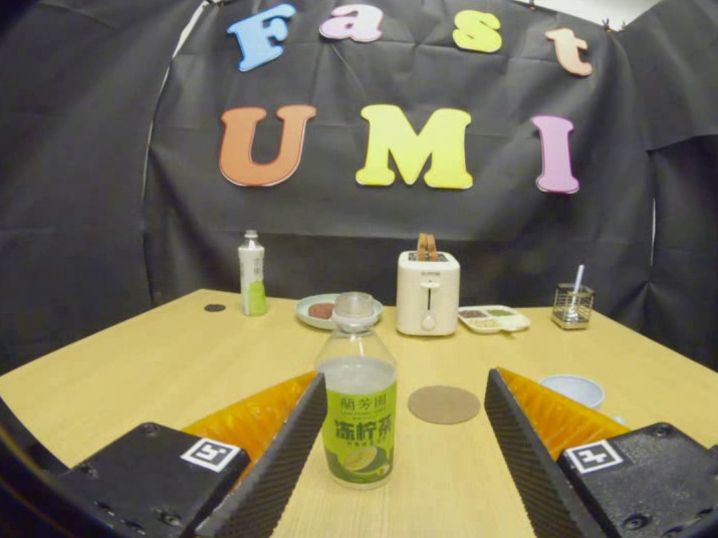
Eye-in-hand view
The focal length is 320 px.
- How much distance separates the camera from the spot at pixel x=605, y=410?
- 11.1 inches
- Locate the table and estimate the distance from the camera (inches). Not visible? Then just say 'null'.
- x=163, y=371, 15.5 inches
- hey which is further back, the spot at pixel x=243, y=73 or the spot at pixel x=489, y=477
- The spot at pixel x=243, y=73
